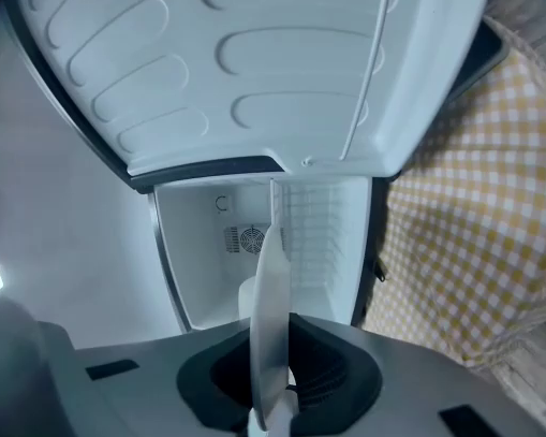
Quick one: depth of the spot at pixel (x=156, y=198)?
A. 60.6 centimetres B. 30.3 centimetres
B
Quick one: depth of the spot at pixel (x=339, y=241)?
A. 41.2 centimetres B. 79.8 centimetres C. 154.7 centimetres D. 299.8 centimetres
A
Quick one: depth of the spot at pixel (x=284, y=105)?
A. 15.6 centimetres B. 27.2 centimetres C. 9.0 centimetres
A
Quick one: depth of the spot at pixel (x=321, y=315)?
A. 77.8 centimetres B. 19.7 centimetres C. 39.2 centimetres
C
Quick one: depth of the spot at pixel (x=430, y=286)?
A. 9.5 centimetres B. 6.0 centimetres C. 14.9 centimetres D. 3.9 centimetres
C
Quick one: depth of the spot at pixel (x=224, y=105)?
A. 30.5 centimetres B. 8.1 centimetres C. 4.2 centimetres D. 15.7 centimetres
D
